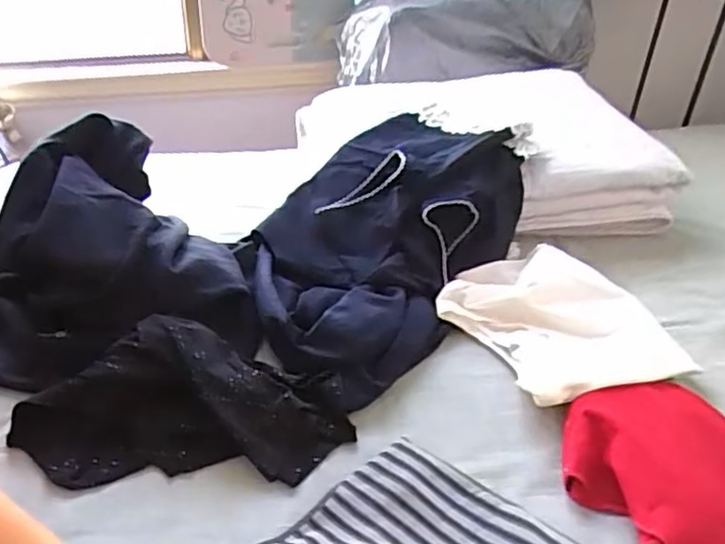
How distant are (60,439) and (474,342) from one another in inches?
19.76

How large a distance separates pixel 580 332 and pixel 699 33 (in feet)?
4.13

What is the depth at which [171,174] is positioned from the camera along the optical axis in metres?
1.38

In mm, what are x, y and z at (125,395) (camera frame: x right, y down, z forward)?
(-247, 130, 643)

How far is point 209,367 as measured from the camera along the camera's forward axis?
65.8 centimetres

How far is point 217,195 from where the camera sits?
1.42 m

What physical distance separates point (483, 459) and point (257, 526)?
9.58 inches

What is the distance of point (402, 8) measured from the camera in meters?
1.44

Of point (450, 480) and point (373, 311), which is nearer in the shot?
point (450, 480)

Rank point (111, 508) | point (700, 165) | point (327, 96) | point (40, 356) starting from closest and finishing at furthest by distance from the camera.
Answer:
point (111, 508) < point (40, 356) < point (327, 96) < point (700, 165)

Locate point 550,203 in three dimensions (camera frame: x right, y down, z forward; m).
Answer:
(0.278, -0.101, 1.054)

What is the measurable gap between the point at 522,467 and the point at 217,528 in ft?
1.02

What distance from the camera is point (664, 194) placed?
108.1cm

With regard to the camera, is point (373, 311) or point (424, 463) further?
point (373, 311)

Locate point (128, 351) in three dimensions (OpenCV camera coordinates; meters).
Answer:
(-0.254, 0.087, 0.671)

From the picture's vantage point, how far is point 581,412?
0.69 metres

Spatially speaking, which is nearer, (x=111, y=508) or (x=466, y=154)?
(x=111, y=508)

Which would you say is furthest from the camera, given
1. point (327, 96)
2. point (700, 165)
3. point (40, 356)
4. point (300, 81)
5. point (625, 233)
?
point (300, 81)

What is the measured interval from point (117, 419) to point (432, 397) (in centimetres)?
35.1

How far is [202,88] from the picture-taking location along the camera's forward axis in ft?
5.33

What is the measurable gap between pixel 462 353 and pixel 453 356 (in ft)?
0.05

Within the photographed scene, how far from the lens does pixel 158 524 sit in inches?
22.50

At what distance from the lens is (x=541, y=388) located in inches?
28.42
